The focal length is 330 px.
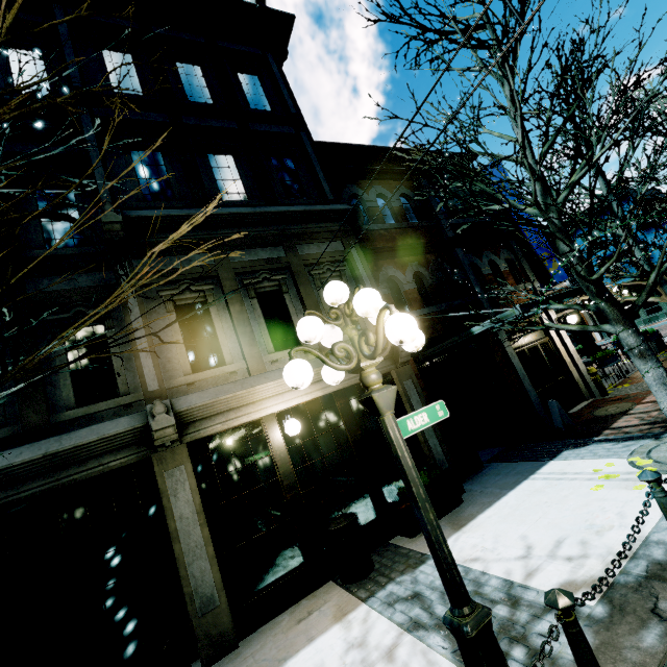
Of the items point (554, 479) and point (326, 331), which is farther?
point (554, 479)

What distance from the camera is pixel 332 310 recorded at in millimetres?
3027

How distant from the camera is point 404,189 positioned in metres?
11.0

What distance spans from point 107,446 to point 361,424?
4.48 m

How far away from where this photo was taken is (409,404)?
747 centimetres

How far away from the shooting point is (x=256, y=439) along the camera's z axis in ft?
19.9

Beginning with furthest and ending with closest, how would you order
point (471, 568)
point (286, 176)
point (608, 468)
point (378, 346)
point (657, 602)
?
point (286, 176) → point (608, 468) → point (471, 568) → point (657, 602) → point (378, 346)

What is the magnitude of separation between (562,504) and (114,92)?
470 inches

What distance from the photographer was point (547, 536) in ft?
15.0

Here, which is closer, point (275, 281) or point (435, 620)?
point (435, 620)

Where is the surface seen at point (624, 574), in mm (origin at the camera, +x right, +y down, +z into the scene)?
(3002, 2487, 3438)

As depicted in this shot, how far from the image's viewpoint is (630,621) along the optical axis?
9.57 ft

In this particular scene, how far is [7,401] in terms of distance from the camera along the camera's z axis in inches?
202

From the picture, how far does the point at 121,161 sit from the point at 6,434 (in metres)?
5.53

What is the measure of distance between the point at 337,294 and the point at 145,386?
419 centimetres

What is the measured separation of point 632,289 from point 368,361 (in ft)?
117

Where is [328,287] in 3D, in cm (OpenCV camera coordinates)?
(-4, -42, 304)

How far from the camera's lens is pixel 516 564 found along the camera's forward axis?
4.25m

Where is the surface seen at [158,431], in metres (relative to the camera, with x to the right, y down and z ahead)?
(-2.65, 1.50, 5.07)

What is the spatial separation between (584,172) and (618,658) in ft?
21.2

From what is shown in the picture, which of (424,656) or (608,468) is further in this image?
(608,468)

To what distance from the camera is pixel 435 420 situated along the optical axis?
10.1 ft

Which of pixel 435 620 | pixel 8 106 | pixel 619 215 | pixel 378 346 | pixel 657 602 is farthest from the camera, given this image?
pixel 619 215
